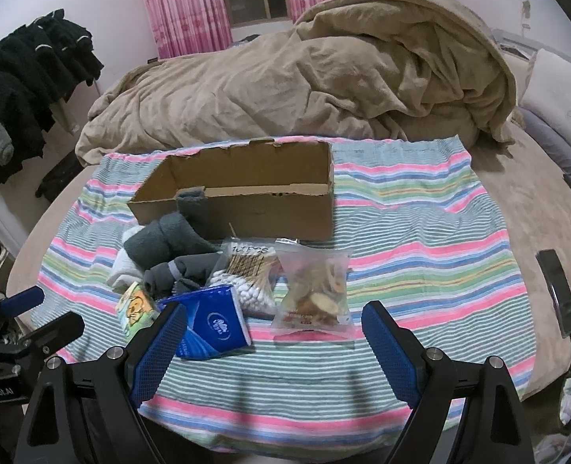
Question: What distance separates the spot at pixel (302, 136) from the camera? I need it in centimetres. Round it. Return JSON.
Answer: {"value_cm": 42}

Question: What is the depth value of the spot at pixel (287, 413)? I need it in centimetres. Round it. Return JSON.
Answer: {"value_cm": 17}

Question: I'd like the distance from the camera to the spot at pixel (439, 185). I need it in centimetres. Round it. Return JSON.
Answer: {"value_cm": 34}

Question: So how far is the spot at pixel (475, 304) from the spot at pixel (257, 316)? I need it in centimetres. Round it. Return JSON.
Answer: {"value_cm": 24}

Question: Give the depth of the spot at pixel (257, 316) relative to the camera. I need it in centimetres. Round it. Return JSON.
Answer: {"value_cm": 22}

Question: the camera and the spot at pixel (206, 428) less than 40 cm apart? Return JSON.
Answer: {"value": true}

